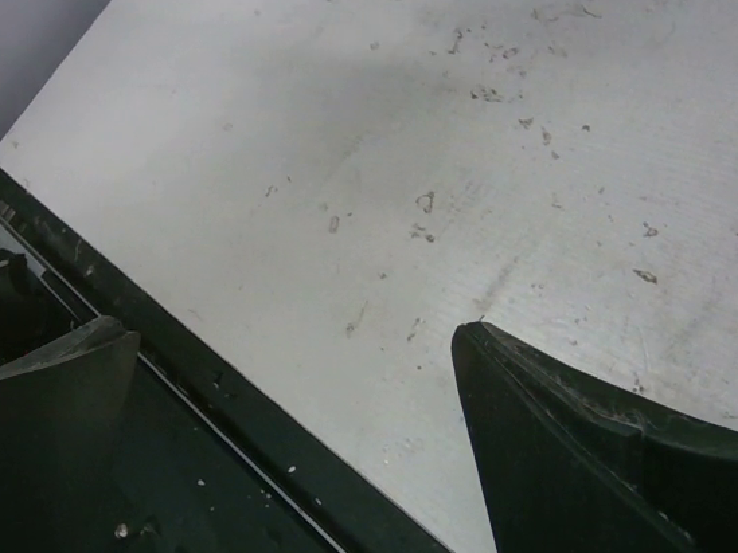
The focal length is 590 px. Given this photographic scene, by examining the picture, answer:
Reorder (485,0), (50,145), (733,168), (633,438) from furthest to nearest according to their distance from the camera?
(50,145) → (485,0) → (733,168) → (633,438)

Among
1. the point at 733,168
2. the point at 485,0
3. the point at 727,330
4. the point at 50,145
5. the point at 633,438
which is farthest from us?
the point at 50,145

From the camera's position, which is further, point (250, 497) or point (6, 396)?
point (250, 497)

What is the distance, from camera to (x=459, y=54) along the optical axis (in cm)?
38.6

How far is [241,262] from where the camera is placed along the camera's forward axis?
1.261 ft

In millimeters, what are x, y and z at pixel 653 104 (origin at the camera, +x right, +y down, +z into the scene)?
(150, -92, 323)

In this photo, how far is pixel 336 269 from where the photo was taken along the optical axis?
355mm

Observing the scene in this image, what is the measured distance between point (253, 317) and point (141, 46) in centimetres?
34.0

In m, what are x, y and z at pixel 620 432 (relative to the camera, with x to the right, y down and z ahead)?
(0.033, 0.020, 0.081)

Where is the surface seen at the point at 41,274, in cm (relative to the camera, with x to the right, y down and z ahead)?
(-27.4, -0.1, 45.9)

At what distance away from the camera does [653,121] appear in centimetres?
31.9

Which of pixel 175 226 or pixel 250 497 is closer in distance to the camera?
pixel 250 497

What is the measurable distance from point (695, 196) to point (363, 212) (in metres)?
0.174

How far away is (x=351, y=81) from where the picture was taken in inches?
16.27

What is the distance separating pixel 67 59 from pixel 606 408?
65.9 centimetres

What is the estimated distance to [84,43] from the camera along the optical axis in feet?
1.920

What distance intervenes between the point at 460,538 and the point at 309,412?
0.100m

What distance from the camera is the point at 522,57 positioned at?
36.7 centimetres

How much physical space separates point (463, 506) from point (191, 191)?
290mm

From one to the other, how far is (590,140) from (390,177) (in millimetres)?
114

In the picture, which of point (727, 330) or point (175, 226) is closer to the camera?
point (727, 330)

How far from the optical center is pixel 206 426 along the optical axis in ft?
1.134

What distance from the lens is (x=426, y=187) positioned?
1.161ft
